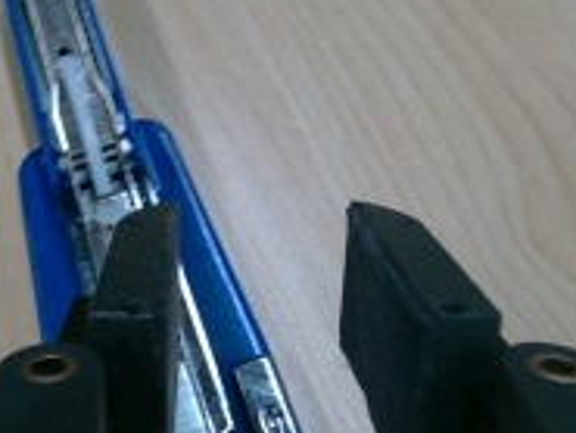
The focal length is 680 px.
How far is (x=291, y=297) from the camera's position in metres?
0.19

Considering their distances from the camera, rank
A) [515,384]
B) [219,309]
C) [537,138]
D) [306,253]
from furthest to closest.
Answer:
[537,138]
[306,253]
[219,309]
[515,384]

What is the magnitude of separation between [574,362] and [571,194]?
0.509ft

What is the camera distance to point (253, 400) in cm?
15.9

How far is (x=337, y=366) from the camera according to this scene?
18.2 cm

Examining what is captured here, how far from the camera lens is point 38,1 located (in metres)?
0.20

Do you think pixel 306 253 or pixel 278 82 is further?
pixel 278 82

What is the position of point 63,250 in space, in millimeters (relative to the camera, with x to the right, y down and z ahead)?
(-62, 9, 180)

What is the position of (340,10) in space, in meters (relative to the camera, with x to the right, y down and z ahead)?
(0.018, -0.074, 0.248)

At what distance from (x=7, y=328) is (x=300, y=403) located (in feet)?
0.27

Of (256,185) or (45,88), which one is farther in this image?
(256,185)

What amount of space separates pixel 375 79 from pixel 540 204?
2.59 inches

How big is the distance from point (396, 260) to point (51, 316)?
119mm

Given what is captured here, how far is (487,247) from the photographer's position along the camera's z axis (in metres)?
0.20

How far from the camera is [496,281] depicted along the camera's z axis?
19.8cm

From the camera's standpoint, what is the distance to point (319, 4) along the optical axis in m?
0.25

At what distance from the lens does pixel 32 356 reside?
0.07 m

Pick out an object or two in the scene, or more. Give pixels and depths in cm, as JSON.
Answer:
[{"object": "blue stapler", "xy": [207, 278], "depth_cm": 17.7}]
